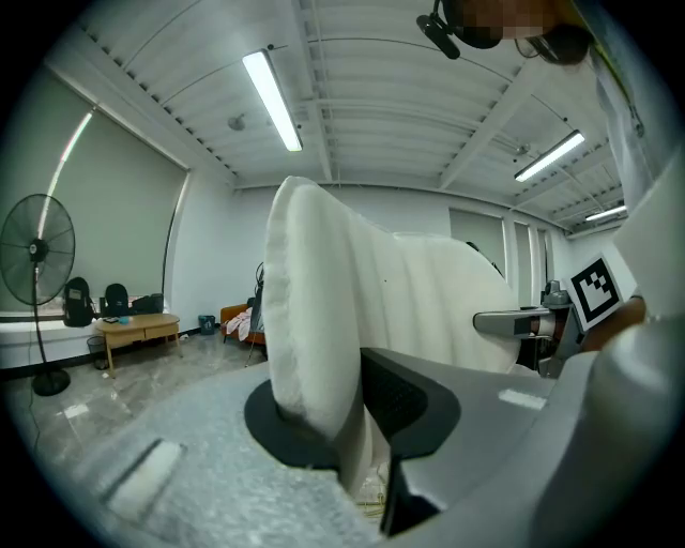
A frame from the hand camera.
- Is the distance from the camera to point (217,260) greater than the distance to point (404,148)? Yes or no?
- Yes
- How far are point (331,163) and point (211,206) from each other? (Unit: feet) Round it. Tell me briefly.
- The direct distance between point (331,163) and point (211,206) works out to 7 feet.
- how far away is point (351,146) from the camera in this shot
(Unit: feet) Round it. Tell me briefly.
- Point (351,146) lies at roughly 6 feet from the camera.
